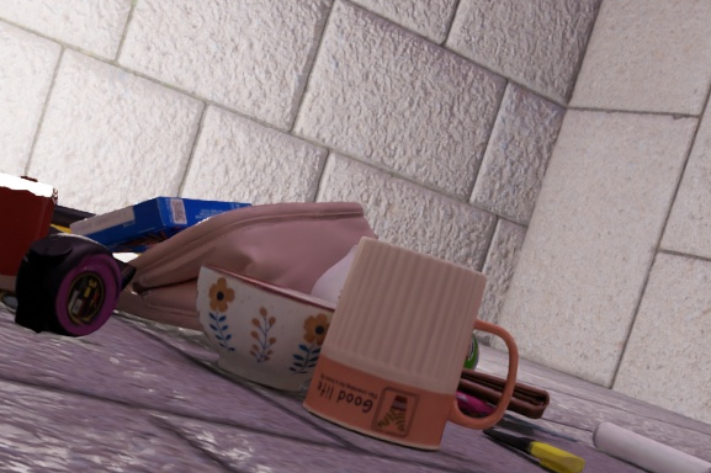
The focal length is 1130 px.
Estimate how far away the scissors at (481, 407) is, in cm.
97.9
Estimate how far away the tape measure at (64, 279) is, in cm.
63.4
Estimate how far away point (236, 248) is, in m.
0.88
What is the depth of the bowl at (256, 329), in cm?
72.8
